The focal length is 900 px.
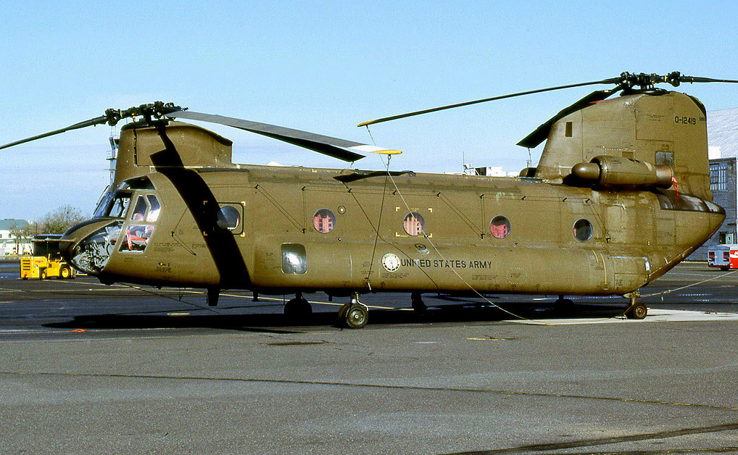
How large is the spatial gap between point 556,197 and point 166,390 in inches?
530

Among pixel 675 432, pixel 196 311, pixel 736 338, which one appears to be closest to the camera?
pixel 675 432

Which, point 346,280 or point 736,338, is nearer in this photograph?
point 736,338

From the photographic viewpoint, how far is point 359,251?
2079 centimetres

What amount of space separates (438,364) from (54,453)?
6970 mm

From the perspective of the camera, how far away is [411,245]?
2120 cm

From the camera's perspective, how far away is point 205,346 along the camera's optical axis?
1665cm

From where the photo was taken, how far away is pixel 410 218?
21.5m

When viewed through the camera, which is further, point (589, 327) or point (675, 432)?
point (589, 327)

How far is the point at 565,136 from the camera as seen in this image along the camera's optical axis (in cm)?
2344

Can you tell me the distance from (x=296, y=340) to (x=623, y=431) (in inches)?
381

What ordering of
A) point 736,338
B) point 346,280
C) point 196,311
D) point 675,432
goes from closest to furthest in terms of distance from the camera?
point 675,432, point 736,338, point 346,280, point 196,311

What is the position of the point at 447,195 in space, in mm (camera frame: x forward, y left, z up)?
(21868, -1921, 769)

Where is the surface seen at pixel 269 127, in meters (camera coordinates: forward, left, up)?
(18.05, 1.99, 1.99)

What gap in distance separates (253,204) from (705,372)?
36.3 ft

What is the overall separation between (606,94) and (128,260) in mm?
12687

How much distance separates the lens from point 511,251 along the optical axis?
21.7 metres

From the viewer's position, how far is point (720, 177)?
7003cm

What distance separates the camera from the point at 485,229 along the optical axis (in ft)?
72.1

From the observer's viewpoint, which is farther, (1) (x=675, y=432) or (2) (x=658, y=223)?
(2) (x=658, y=223)

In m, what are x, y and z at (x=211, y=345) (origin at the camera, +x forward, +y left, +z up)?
(16.77, 2.91, -2.19)

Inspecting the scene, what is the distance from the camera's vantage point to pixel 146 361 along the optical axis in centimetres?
1451

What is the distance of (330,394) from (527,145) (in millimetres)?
15053
